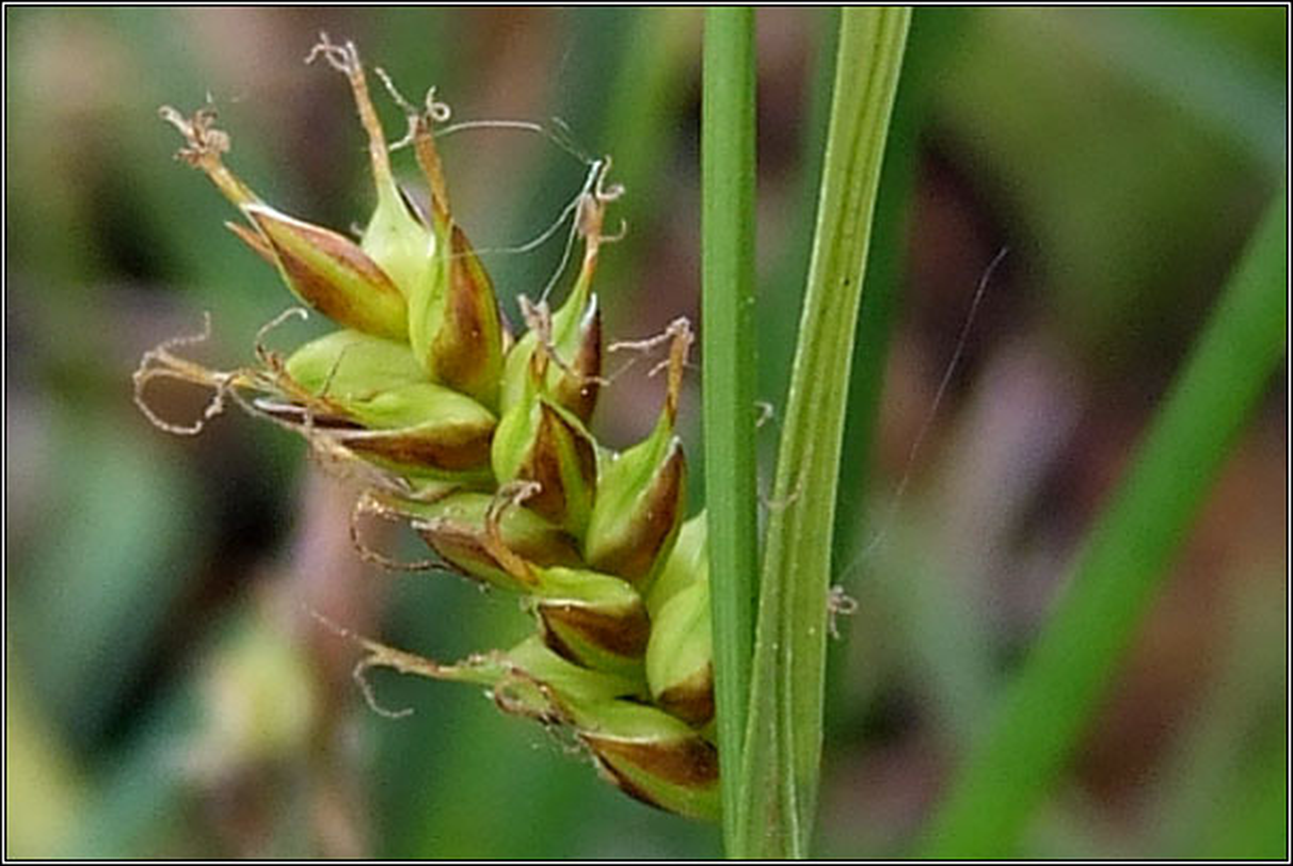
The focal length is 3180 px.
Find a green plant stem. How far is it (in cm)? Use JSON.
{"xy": [728, 372], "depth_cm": 5.3}
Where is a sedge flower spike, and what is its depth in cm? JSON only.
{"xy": [487, 453], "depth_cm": 5.6}
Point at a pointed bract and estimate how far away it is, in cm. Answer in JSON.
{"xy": [331, 274], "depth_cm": 5.6}
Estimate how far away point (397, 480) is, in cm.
5.6
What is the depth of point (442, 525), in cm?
5.5
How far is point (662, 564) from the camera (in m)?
0.057
